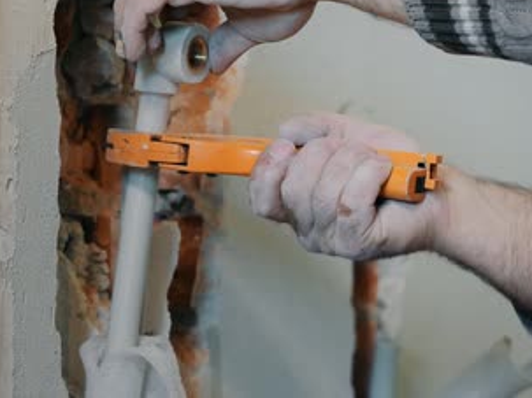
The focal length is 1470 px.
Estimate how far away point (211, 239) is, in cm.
118.4
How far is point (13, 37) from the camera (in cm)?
97.4
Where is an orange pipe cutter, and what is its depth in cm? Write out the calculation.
Location: (246, 155)
Edge pixels: (106, 141), (436, 179)
Apparent span = √((436 − 106)² + (179 − 141)²) = 332 px
Physical span ≈ 21.6 cm
Depth = focal length × physical span / apparent span = 1470 × 21.6 / 332 = 95.6 cm
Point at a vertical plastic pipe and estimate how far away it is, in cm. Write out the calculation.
Location: (136, 232)
Edge pixels: (120, 348), (155, 93)
Apparent span = √((155 − 120)² + (348 − 93)²) = 257 px
Physical span ≈ 17.5 cm
Depth = focal length × physical span / apparent span = 1470 × 17.5 / 257 = 100.1 cm
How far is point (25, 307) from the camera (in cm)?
100.4
